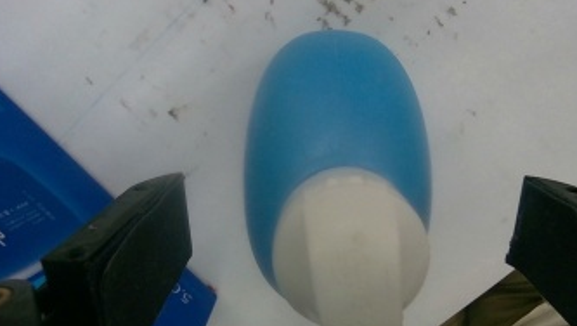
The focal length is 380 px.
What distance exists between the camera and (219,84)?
25.5 cm

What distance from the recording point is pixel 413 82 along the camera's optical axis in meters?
0.250

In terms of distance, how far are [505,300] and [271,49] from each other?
407mm

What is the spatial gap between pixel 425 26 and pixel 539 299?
14.43 inches

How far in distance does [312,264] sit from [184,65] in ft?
0.701

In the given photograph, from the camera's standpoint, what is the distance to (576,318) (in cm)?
7.3

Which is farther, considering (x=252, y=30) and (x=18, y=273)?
(x=252, y=30)

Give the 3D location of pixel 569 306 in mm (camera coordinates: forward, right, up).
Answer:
(74, 59, -30)

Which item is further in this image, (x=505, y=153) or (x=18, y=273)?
(x=505, y=153)

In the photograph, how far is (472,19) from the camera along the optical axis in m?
0.239

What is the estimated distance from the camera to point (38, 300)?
0.061 meters

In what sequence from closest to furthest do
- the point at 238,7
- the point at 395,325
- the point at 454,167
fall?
the point at 395,325, the point at 238,7, the point at 454,167

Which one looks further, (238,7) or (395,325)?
(238,7)

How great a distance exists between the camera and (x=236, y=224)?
0.278 m

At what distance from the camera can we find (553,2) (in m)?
0.235

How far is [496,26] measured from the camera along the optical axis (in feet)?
0.786

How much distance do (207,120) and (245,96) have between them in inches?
1.23

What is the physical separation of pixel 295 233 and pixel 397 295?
22 mm

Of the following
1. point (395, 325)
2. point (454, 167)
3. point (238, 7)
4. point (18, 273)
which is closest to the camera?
point (395, 325)

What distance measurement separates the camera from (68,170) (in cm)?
25.5

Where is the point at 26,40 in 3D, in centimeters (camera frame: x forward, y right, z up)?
(25.3, -16.9, 7.9)

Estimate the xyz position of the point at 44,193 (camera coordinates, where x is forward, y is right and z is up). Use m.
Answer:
(0.225, -0.141, -0.018)

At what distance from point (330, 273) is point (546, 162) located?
0.865ft
